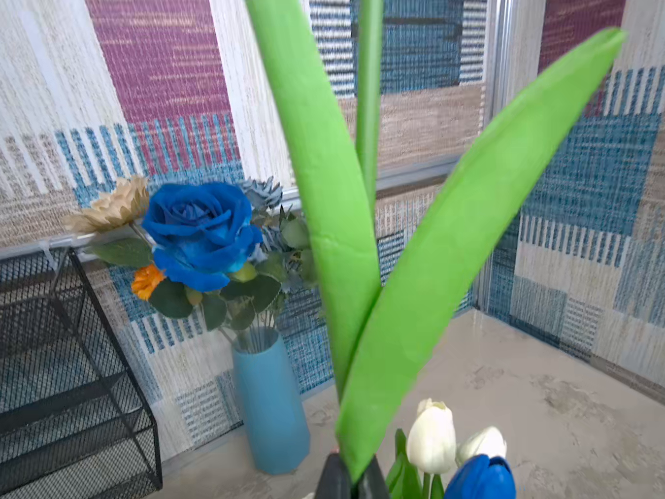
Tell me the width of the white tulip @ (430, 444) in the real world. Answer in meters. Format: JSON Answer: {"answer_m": 0.030}
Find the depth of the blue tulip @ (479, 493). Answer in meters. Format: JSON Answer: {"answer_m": 0.169}
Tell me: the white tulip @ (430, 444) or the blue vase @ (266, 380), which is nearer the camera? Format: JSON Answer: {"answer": "white tulip"}
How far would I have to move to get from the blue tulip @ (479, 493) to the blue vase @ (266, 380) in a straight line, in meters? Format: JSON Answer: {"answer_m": 0.350}
